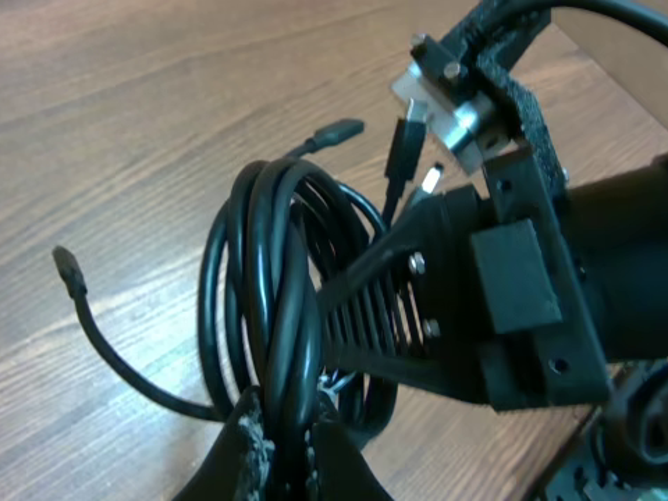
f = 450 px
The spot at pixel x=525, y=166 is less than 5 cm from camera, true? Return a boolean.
False
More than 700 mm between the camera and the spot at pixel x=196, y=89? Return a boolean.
False
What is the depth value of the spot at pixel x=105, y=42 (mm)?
The depth is 503 mm.
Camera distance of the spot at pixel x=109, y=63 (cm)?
49.2 cm or so.
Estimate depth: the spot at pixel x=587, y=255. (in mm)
130 mm.
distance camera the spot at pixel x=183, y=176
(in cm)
Close to 46.2 cm.
